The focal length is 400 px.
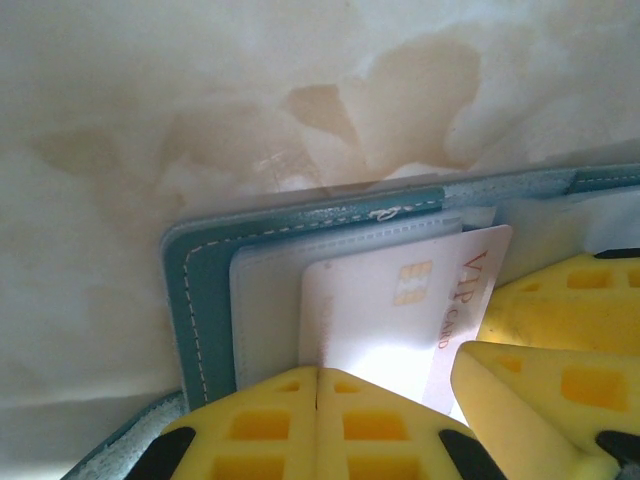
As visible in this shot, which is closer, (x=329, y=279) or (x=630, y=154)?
(x=329, y=279)

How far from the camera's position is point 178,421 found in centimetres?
6.7

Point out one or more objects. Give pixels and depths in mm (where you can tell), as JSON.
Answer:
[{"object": "pale credit card", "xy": [385, 301], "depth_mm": 91}, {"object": "open card holder", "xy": [191, 301], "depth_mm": 72}, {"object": "clear inner pocket", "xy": [265, 301]}]

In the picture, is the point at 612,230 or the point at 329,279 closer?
the point at 329,279

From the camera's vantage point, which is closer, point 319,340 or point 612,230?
point 319,340

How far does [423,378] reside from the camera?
0.112 metres

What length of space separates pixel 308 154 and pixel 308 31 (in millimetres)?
19

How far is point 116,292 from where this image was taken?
0.067 m

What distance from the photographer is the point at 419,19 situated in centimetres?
6.5

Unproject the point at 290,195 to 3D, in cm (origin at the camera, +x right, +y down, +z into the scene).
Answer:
(-0.4, -0.9, 7.2)

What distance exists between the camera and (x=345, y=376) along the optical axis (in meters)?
0.084

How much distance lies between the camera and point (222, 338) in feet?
0.256

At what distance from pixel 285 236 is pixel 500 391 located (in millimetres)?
54

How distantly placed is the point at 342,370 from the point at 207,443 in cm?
4.3

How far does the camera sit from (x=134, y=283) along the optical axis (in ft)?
0.223

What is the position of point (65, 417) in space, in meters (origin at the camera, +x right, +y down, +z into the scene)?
(-0.049, 0.034, 0.076)

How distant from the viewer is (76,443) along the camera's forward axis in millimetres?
81

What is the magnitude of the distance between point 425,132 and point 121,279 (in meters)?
0.062
